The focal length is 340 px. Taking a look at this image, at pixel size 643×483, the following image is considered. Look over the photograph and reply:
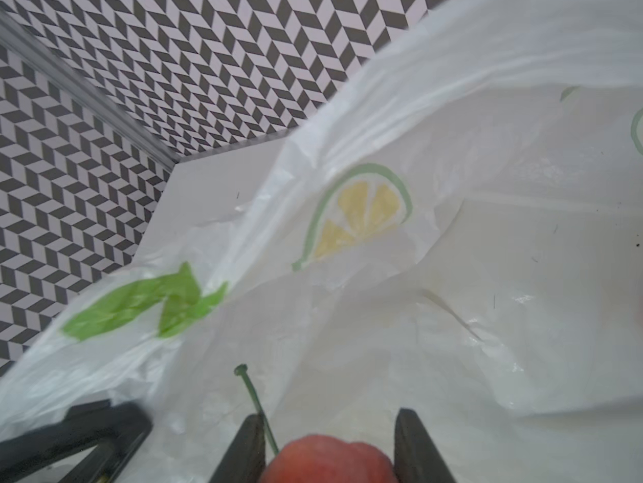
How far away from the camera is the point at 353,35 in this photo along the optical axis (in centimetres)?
40.1

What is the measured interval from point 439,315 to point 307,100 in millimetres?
352

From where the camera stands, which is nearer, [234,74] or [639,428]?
[639,428]

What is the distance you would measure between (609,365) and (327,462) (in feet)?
0.863

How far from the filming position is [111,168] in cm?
69.9

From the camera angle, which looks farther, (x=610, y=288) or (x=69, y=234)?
(x=69, y=234)

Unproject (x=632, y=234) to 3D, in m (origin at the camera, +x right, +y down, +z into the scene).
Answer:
(0.236, -0.006, 0.275)

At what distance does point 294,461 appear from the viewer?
0.079m

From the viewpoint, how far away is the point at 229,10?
1.349 ft

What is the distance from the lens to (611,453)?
23.1 cm

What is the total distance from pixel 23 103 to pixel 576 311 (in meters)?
0.813

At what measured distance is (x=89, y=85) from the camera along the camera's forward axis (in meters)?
0.600

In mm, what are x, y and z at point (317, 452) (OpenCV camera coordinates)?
(-1, 45, 80)

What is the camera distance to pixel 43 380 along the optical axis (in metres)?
0.112

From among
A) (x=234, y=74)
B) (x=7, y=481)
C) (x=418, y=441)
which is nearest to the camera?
(x=418, y=441)

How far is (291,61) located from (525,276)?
14.43 inches

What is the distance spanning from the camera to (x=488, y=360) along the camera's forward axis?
282 millimetres

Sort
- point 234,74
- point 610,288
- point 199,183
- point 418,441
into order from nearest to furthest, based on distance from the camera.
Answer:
1. point 418,441
2. point 610,288
3. point 234,74
4. point 199,183

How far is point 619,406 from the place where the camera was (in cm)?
23.8

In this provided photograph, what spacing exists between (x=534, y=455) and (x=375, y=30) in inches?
15.72

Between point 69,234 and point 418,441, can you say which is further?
point 69,234

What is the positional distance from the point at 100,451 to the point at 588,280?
0.329m

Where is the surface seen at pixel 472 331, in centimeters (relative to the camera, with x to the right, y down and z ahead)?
(12.5, 6.9, 29.5)
